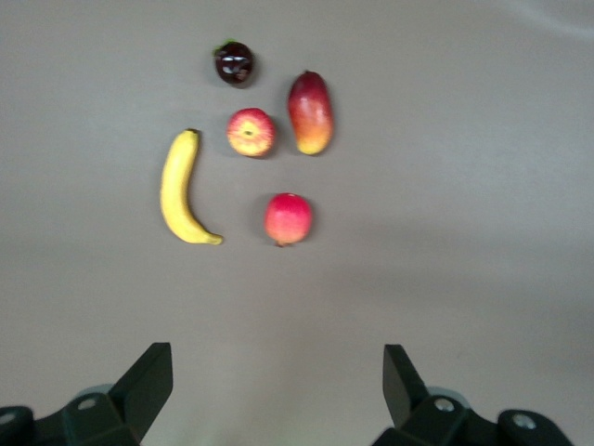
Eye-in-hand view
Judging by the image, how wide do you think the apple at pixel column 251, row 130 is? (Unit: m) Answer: Around 0.072 metres
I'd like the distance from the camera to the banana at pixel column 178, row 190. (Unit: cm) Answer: Around 58.0 centimetres
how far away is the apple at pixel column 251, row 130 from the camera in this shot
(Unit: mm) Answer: Around 534 millimetres
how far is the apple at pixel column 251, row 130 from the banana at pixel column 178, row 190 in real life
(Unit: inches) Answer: Around 6.2 inches
